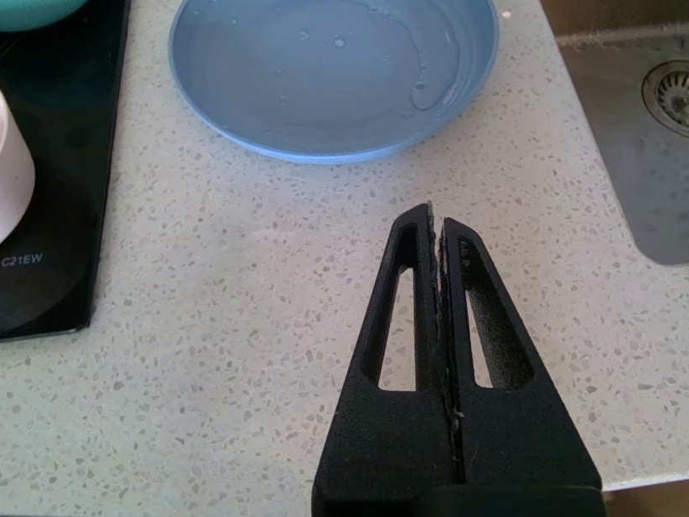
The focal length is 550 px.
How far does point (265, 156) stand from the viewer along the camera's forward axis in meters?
0.34

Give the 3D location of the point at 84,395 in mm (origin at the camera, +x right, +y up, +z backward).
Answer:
(-129, -68, -283)

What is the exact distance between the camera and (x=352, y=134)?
0.33m

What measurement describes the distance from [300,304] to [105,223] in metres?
0.13

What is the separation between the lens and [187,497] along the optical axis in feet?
0.84

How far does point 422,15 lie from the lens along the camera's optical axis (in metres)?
0.38

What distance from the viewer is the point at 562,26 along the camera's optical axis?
632 millimetres

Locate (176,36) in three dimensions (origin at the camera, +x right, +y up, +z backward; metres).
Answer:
(-0.106, 0.140, -0.351)

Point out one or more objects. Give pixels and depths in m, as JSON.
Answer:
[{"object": "plate", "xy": [333, 49], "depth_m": 0.370}]

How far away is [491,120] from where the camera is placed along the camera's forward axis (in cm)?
33.7

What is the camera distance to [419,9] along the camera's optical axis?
0.38 m

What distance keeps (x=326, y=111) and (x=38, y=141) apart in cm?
18.4

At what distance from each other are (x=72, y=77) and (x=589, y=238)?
35.0 cm

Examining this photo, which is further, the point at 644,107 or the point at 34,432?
the point at 644,107

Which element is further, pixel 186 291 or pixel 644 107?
pixel 644 107

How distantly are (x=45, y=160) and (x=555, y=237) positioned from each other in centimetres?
31.1

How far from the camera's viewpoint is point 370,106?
0.35m

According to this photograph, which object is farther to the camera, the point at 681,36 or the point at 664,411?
the point at 681,36
